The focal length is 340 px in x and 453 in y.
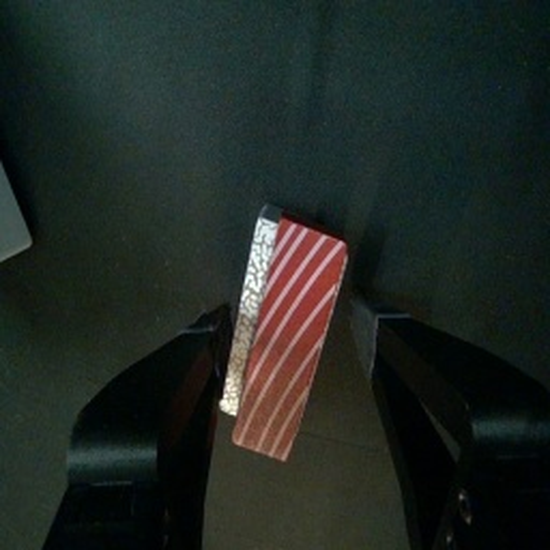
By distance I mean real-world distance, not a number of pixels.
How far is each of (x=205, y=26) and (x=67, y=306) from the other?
125 millimetres

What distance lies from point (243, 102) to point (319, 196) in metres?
0.043

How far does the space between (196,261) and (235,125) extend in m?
0.050

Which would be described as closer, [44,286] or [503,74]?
[503,74]

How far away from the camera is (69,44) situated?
0.454 feet

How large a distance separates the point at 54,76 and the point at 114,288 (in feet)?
0.245

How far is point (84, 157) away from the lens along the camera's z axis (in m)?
0.152

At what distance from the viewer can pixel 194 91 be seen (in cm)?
13.8

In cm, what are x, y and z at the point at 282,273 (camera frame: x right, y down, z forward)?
(0.2, 0.0, 12.8)

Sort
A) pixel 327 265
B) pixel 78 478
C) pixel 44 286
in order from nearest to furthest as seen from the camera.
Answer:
pixel 78 478 < pixel 327 265 < pixel 44 286

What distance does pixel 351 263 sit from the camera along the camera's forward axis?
0.150 meters

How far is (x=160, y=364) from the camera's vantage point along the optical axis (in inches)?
3.70

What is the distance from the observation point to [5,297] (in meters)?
0.177

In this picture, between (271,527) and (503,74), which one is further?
(271,527)

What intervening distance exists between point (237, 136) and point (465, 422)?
0.368 feet

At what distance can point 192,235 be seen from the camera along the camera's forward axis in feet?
0.510

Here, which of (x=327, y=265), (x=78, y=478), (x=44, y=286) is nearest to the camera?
(x=78, y=478)

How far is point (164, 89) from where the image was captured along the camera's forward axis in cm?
13.9

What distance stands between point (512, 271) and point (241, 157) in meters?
0.122

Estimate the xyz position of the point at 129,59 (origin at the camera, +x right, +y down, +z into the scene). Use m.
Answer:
(-0.060, -0.066, 0.138)

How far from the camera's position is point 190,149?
5.72 inches

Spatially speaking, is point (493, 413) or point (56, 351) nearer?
point (493, 413)

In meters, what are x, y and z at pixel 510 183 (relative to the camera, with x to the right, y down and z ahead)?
(0.094, -0.027, 0.135)
